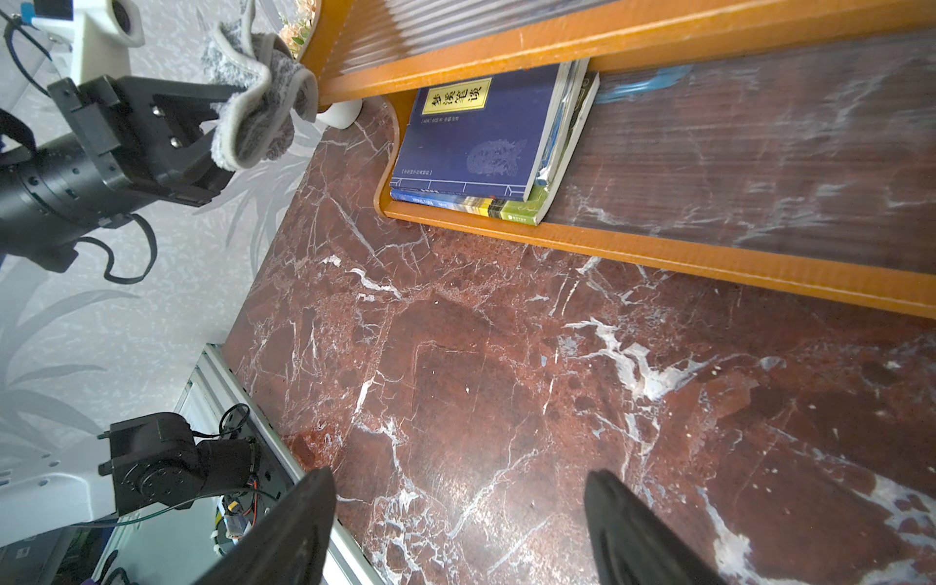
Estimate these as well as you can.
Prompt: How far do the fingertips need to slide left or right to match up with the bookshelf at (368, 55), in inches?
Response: Roughly 3.1 in to the left for the bookshelf at (368, 55).

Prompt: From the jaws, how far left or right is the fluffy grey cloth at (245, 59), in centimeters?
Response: It's 15.0 cm to the left.

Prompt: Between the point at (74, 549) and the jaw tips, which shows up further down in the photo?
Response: The point at (74, 549) is further down in the photo.

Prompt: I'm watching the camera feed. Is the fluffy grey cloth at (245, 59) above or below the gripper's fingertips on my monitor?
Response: In the shot, the fluffy grey cloth at (245, 59) is above the gripper's fingertips.

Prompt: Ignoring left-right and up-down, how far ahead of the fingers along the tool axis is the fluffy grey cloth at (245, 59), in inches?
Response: Still 8.2 in.

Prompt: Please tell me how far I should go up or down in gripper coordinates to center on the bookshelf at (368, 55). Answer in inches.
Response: The TCP, moving up or down in the gripper frame to center on the bookshelf at (368, 55), needs to go 5.2 in up.

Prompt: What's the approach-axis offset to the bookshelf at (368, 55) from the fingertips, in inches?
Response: About 10.7 in along the axis.

